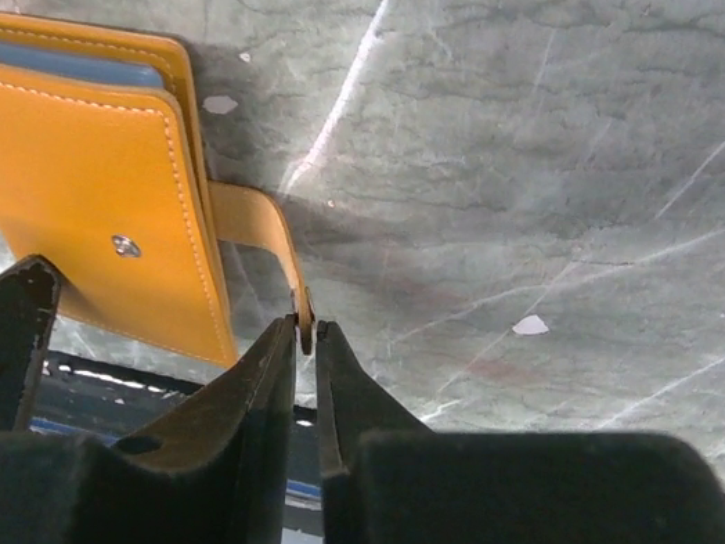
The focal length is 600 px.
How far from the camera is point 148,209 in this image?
0.469ft

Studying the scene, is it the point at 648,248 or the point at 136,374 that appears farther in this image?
the point at 136,374

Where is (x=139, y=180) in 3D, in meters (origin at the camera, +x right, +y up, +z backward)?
(-0.052, 0.021, -0.136)

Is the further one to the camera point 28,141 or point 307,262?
point 307,262

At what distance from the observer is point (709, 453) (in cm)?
20.7

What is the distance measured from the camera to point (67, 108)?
126 mm

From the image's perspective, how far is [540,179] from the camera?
141 mm

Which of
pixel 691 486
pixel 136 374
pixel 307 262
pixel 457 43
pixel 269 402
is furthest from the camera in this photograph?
pixel 136 374

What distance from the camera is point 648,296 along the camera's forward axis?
161 millimetres

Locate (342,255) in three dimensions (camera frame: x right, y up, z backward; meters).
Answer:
(-0.006, 0.005, -0.172)

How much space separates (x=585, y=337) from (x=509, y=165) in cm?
6.5

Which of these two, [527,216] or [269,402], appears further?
[527,216]

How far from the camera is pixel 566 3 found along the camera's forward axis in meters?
0.11

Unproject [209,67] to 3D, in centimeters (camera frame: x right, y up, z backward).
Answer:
(-3.6, 4.8, -13.6)

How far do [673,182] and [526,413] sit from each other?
103 mm

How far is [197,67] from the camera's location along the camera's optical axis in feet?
0.45

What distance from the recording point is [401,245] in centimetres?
16.5

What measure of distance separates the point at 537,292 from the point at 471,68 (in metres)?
0.07

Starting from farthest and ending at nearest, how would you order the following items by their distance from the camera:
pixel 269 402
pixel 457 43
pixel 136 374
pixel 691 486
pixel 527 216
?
pixel 136 374 > pixel 527 216 > pixel 457 43 > pixel 269 402 > pixel 691 486

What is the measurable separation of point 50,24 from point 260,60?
0.05 meters

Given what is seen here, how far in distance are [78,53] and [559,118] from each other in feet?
0.36

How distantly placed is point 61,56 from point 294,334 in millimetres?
85

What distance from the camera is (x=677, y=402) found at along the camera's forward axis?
7.50 inches
